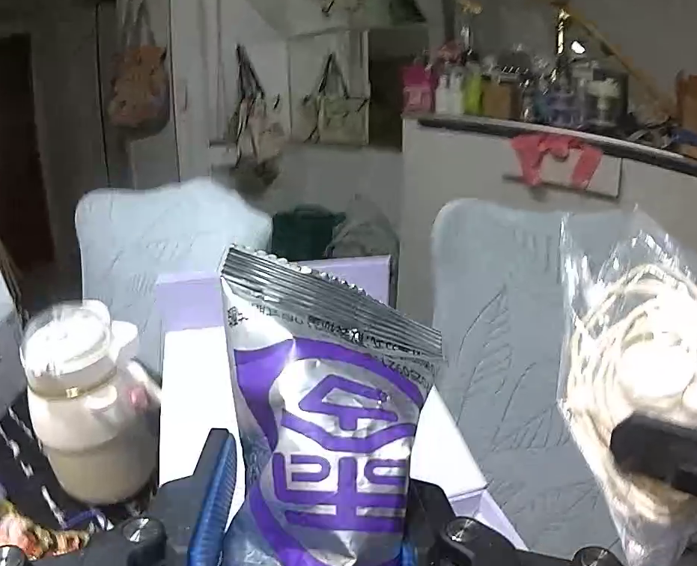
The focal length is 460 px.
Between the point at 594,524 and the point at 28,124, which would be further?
the point at 28,124

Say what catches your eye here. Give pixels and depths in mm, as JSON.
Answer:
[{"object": "silver snack bag", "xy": [325, 469], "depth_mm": 78}, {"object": "cream jar", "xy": [89, 409], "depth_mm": 282}]

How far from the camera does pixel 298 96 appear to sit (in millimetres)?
2161

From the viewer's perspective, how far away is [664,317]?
0.126 meters

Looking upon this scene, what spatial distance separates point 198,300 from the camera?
40.7cm

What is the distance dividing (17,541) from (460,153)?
1.530 meters

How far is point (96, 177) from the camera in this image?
2690mm

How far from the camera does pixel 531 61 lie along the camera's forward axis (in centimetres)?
145.8

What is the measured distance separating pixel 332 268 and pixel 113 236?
39.4 cm

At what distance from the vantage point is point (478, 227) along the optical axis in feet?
1.680

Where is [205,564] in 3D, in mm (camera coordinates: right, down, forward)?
(-24, 49, 67)

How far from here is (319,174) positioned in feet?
7.407

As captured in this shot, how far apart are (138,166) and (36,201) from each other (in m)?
1.596

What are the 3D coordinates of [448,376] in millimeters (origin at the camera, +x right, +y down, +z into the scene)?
(119, 109, 528)

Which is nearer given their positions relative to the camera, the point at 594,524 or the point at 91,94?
the point at 594,524

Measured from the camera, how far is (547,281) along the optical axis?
0.488m

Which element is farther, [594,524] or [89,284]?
[89,284]

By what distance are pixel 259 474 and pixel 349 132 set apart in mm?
2458
